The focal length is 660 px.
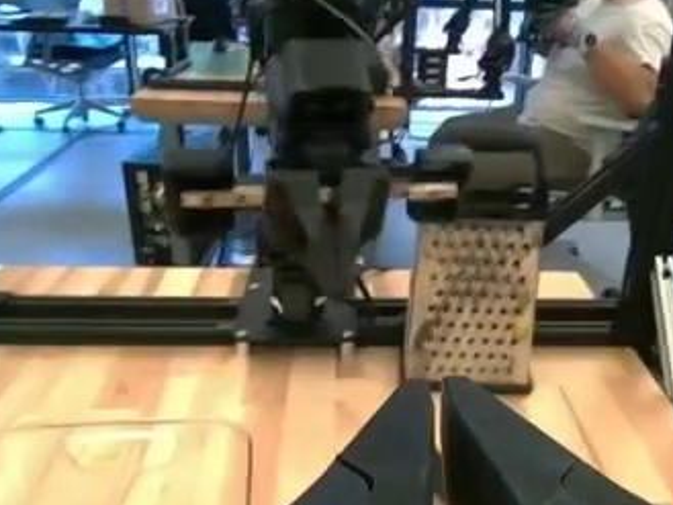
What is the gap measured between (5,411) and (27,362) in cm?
8.1

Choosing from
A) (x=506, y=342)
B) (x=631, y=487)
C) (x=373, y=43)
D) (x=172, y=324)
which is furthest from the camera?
(x=172, y=324)

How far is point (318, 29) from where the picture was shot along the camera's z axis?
0.398 metres

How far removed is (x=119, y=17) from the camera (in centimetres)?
376.2

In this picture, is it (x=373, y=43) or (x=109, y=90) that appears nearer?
(x=373, y=43)

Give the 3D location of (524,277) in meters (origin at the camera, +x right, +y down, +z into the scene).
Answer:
(0.168, 0.022, 0.579)

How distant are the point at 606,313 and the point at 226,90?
151.1 centimetres

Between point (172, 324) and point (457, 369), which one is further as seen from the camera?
point (172, 324)

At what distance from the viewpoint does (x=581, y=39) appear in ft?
6.666

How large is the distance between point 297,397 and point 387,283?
0.776 ft

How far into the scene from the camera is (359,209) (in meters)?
0.387

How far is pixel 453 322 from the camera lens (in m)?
0.604

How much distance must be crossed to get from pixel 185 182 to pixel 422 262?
0.849 ft

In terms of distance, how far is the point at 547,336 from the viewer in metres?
0.694

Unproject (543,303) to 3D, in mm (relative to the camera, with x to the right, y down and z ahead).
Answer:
(238, 59, 745)

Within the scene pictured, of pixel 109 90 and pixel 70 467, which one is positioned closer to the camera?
pixel 70 467

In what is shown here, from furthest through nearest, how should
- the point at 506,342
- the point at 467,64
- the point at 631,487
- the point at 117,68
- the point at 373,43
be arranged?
the point at 117,68 → the point at 467,64 → the point at 506,342 → the point at 631,487 → the point at 373,43

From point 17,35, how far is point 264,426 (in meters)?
4.627

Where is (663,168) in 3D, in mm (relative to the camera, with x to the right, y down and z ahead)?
(310, -80, 611)

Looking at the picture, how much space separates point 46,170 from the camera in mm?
4026

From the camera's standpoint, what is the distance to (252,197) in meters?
0.410

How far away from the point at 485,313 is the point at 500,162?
0.138 m

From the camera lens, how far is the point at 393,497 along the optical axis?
0.210 ft
